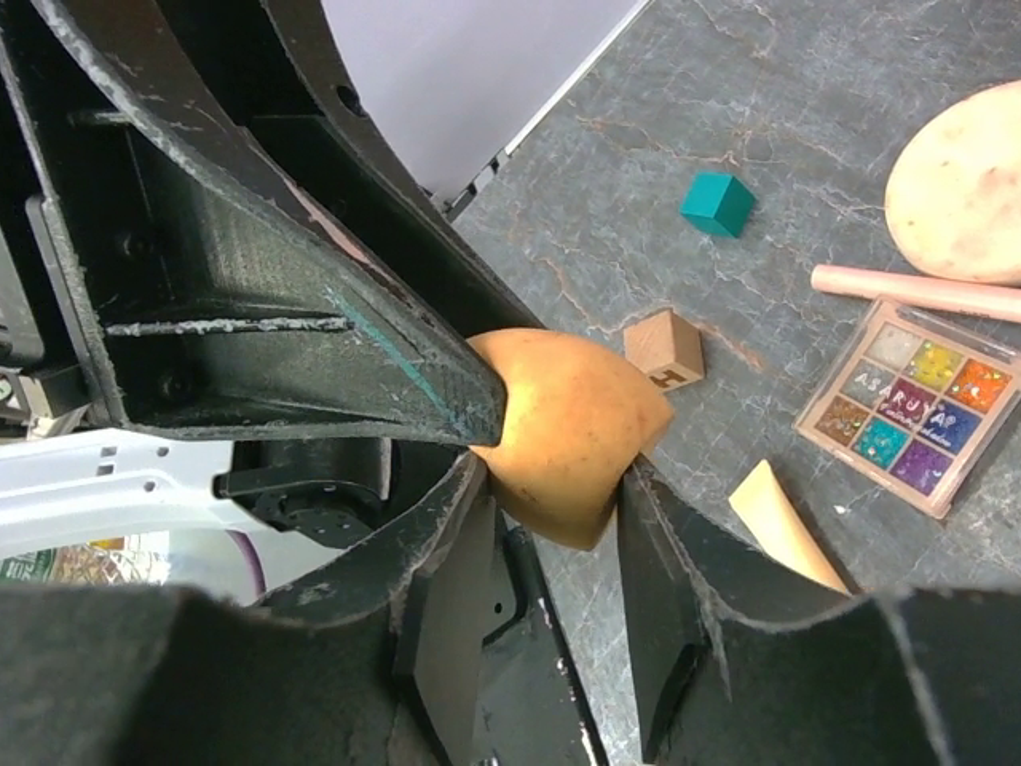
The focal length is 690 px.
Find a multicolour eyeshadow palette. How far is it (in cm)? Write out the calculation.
Pixel: (914, 399)
Edge pixels: (868, 474), (963, 330)
Size in the image = √((963 − 868)² + (474 − 330)²) = 173 px
True size ≈ 7.0 cm
Distance = focal length × true size / size in the image = 690 × 7.0 / 173 = 27.9 cm
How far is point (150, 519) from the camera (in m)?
0.360
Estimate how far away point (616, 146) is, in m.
0.464
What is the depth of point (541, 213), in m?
0.497
